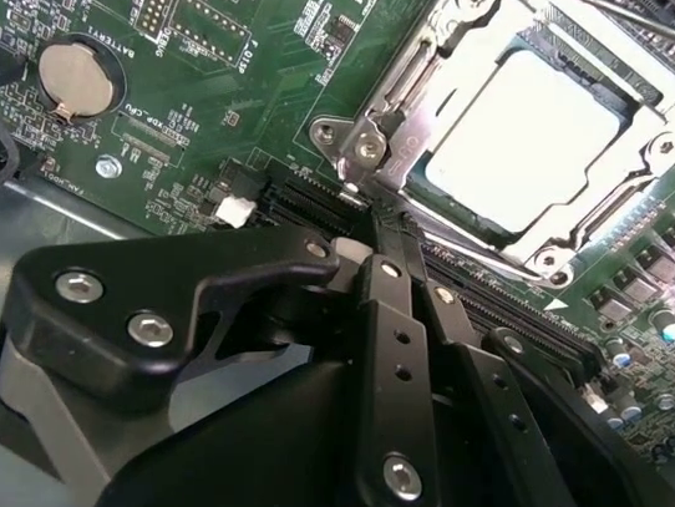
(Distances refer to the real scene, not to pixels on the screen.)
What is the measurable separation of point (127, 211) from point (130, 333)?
0.11m

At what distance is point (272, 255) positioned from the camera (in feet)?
0.32

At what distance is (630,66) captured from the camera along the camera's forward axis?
5.06 inches

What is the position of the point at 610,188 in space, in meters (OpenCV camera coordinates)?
(0.081, -0.019, 0.144)

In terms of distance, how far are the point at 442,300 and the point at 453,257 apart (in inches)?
1.94

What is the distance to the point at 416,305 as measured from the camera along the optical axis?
11.9 cm

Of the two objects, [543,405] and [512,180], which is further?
[512,180]

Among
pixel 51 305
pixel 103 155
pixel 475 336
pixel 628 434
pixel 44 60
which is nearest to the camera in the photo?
pixel 51 305

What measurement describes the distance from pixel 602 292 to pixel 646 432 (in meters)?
0.09

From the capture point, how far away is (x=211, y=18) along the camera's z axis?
0.432 ft

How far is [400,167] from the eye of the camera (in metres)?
0.14

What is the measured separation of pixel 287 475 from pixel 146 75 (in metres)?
0.12

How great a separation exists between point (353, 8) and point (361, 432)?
0.11m

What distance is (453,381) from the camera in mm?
95

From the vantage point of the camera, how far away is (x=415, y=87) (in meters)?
0.13

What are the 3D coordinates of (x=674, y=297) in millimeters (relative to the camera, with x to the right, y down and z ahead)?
(119, 15, 169)

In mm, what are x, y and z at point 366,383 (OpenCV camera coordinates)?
(5, 20, 76)

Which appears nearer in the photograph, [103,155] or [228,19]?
[228,19]

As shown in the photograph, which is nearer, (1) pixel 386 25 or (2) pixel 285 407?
(2) pixel 285 407

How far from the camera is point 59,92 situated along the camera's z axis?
13.9 centimetres

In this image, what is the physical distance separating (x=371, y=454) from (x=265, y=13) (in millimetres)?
113

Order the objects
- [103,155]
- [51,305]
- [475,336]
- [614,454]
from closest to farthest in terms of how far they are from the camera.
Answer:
[51,305] → [614,454] → [475,336] → [103,155]

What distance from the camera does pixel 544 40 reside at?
12.5 centimetres
